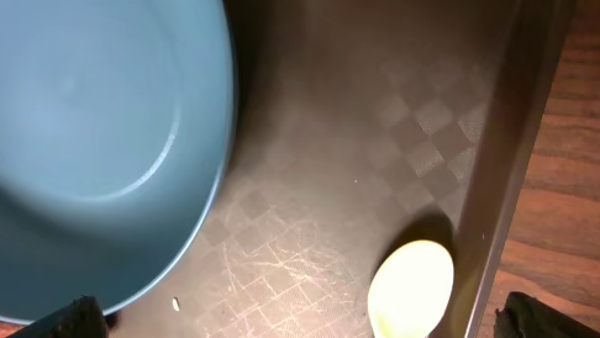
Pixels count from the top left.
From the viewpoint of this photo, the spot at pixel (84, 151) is 199 mm away.
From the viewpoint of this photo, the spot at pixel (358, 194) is 178 mm away.
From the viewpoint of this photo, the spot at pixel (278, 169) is 183 mm away.
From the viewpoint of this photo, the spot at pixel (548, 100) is 158 mm away.
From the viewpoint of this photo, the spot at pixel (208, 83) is 168 mm away.
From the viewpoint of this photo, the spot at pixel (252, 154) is 185 mm away.
